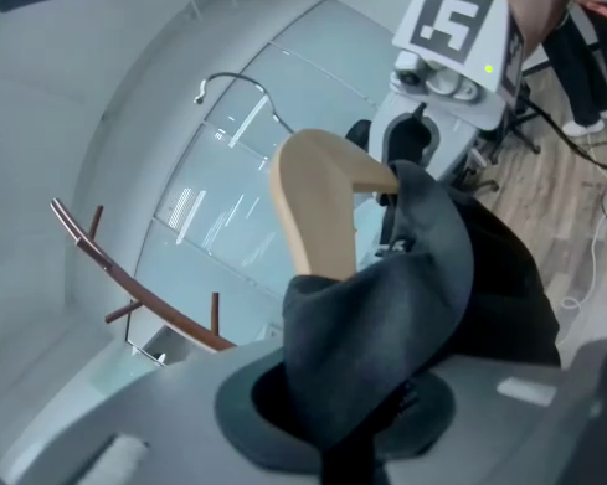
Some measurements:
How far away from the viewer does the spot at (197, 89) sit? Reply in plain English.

Looking through the camera, the spot at (197, 89) is about 1.44 m away.

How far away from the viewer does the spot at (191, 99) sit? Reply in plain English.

Looking through the camera, the spot at (191, 99) is about 1.46 m away.

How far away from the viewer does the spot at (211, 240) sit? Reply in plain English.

Looking through the camera, the spot at (211, 240) is about 1.81 m away.

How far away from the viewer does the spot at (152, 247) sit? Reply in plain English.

Looking through the camera, the spot at (152, 247) is about 1.79 m away.

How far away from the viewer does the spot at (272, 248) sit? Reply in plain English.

Looking through the camera, the spot at (272, 248) is about 1.85 m away.

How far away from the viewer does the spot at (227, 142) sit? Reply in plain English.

Looking through the camera, the spot at (227, 142) is about 1.61 m away.

